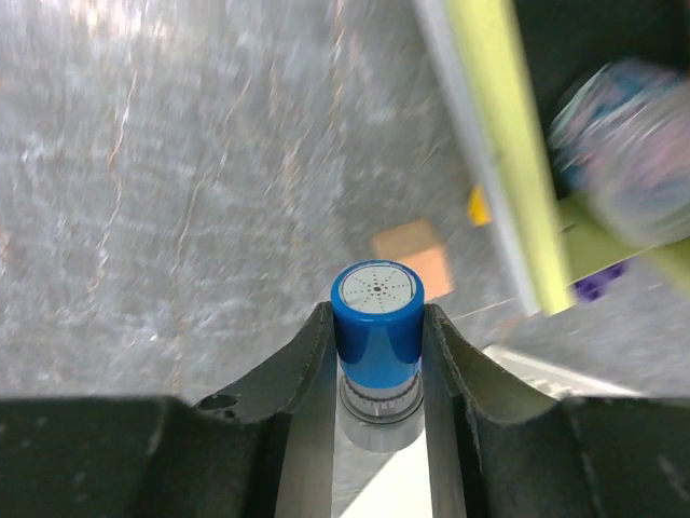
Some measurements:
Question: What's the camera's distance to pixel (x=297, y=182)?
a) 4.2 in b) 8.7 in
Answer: b

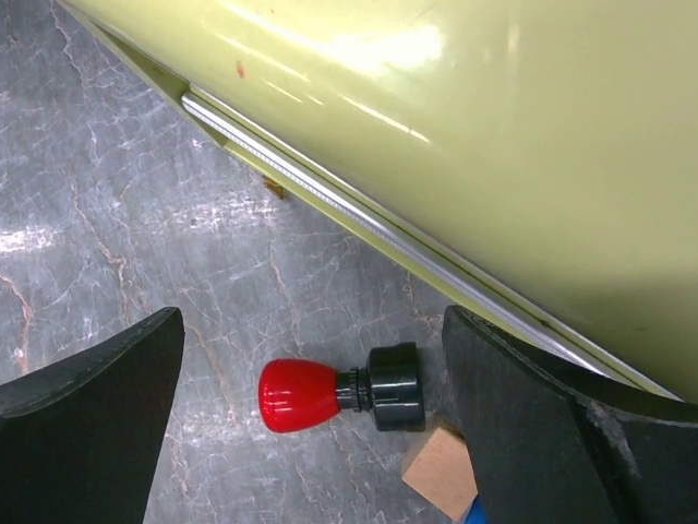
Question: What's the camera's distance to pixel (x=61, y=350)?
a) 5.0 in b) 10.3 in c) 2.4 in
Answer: b

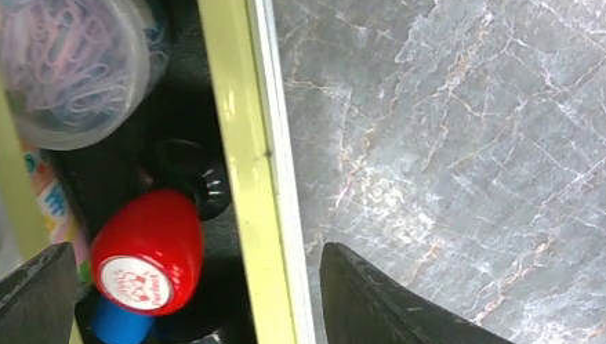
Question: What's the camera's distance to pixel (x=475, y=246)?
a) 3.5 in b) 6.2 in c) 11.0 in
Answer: c

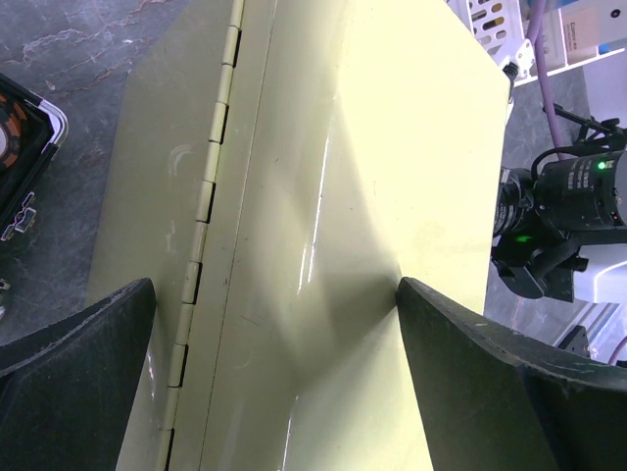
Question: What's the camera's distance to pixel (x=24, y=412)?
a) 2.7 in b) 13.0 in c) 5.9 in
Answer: a

